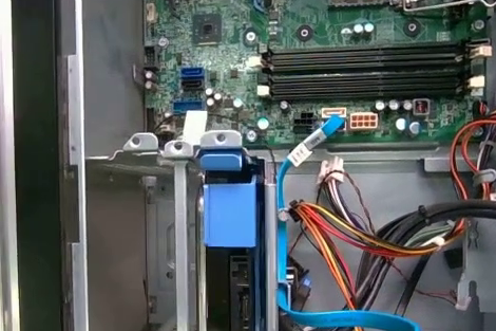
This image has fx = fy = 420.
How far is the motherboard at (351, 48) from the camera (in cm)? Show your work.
Real span ≈ 23.6 cm
Endpoints: (145, 48), (490, 48)
Span in the image = 490 - 145 = 345 px
Distance from the camera = focal length · real span / span in the image = 420 · 23.6 / 345 = 28.7 cm
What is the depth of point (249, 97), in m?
0.307
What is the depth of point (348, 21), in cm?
29.6
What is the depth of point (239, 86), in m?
0.308
